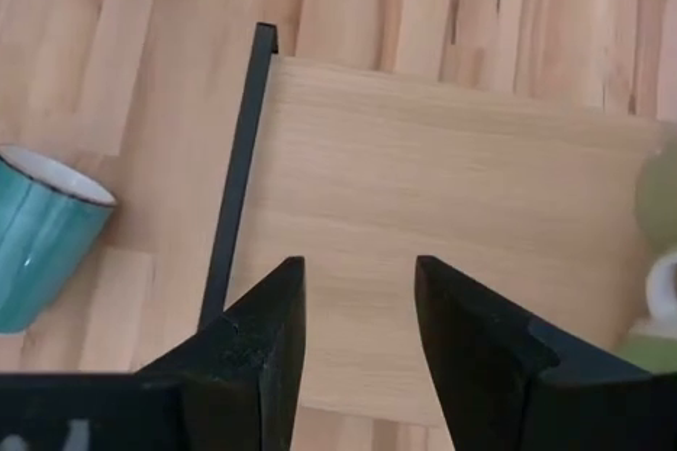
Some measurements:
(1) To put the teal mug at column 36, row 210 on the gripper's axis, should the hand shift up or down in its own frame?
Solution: down
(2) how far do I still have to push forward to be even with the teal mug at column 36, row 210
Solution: approximately 0.20 meters
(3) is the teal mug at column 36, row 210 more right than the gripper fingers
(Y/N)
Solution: N
